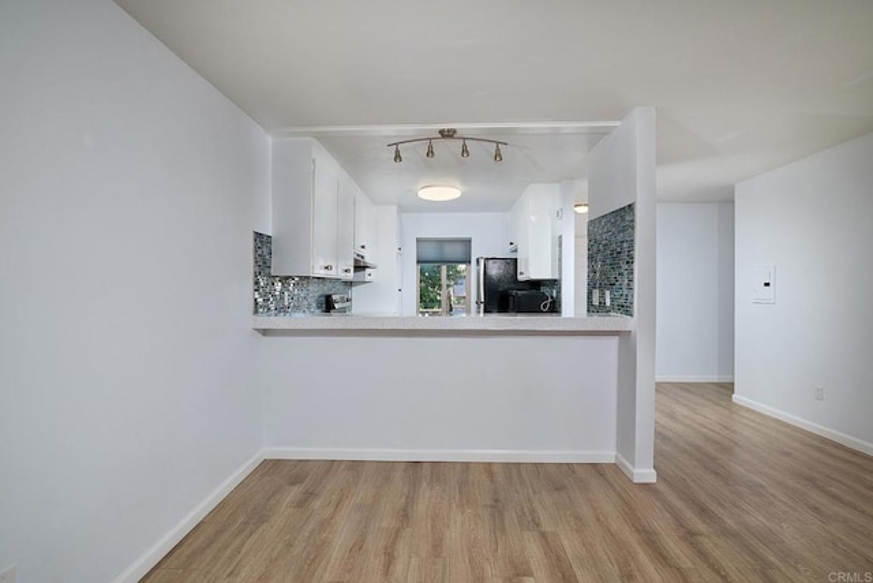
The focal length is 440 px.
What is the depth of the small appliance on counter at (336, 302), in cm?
490.2
